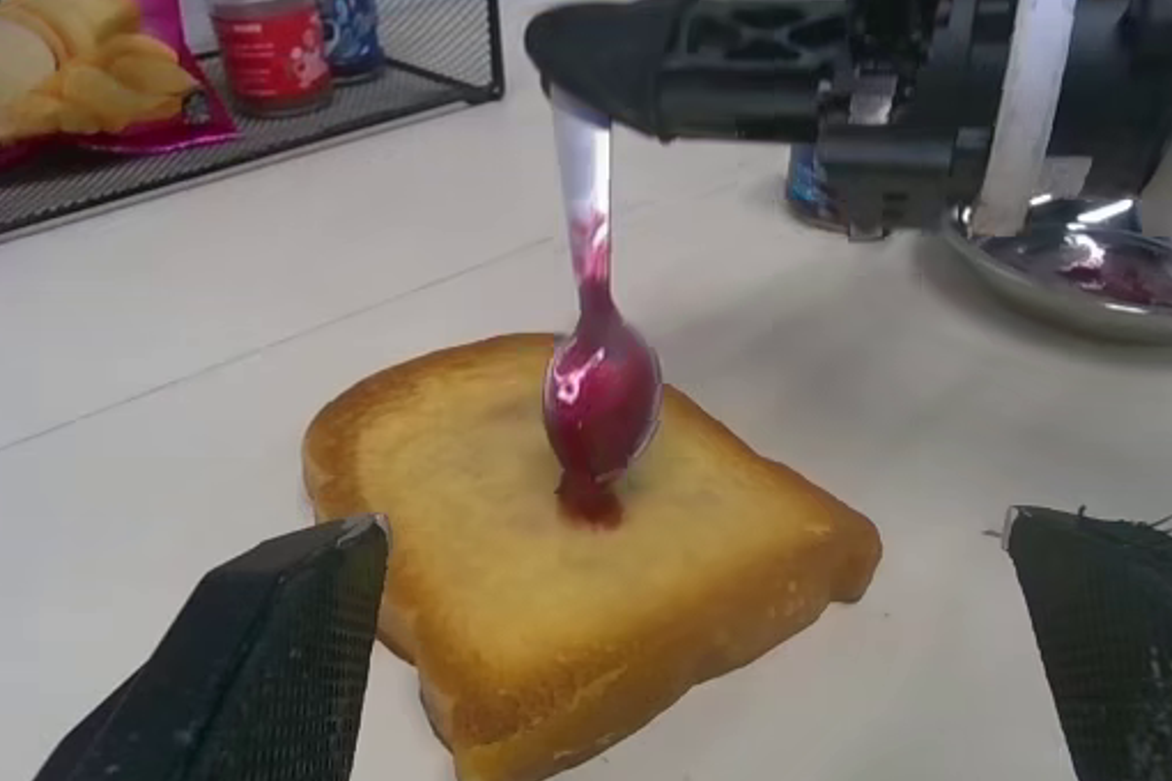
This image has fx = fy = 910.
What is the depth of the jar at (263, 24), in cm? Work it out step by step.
Physical size ≈ 5.5 cm
Opposite edges: (216, 35), (317, 12)
Apparent size = √((317 - 216)² + (35 - 12)²) = 104 px
Depth = focal length × physical size / apparent size = 910 × 5.5 / 104 = 48.1 cm
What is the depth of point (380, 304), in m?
0.344
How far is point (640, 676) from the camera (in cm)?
18.9
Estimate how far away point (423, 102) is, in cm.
50.9
